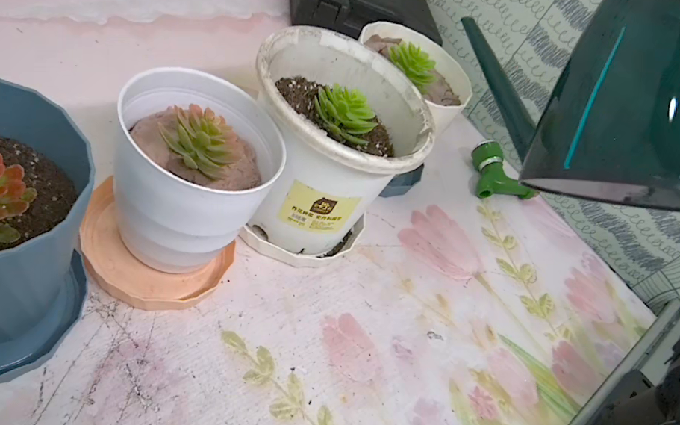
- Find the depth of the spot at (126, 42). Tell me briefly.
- The camera is 57.9cm from the spot at (126, 42).
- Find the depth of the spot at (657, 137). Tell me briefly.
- The camera is 40.4cm from the spot at (657, 137).
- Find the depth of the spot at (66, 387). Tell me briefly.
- The camera is 32.0cm from the spot at (66, 387).
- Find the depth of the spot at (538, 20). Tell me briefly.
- The camera is 82.5cm from the spot at (538, 20).
